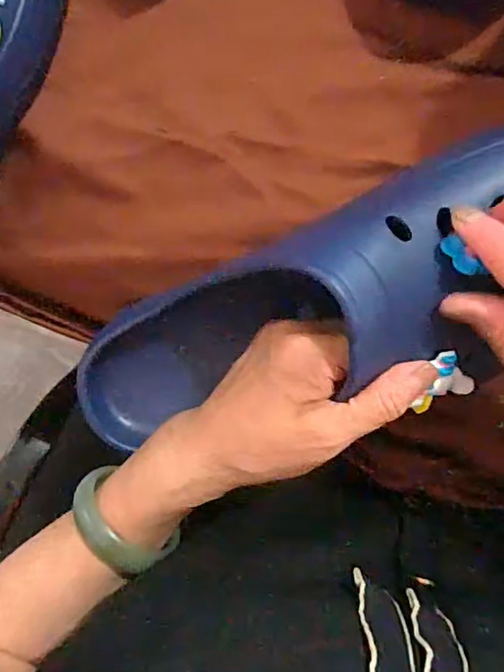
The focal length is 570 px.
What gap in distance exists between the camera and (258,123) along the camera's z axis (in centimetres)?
34.0

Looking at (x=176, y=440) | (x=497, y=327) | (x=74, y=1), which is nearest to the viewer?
(x=497, y=327)

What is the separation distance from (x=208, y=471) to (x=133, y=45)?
254mm

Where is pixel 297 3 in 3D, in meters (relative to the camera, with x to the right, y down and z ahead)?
(0.026, -0.199, 0.342)

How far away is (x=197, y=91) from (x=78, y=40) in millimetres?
78

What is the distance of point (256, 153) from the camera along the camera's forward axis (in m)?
0.340

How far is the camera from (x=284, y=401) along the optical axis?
0.843 feet

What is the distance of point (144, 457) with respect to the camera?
0.968 feet

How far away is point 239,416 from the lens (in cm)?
26.4

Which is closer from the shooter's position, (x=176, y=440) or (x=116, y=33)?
(x=176, y=440)

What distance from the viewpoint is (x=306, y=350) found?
0.838 ft

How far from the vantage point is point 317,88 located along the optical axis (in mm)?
342

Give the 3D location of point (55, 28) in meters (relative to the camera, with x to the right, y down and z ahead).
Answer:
(-0.116, -0.181, 0.324)

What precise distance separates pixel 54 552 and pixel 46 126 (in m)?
0.248

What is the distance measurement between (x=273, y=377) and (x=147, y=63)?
0.695 ft

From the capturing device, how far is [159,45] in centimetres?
33.7

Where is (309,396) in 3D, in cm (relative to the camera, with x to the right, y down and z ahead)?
(2.5, 2.7, 25.6)

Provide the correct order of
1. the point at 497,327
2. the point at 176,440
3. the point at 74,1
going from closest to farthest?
the point at 497,327
the point at 176,440
the point at 74,1

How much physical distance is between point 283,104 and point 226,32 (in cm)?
5.6

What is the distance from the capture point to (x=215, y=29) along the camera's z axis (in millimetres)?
339

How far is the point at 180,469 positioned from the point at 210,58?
242 mm

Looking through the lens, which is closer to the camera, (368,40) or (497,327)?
(497,327)

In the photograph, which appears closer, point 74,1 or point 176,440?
point 176,440
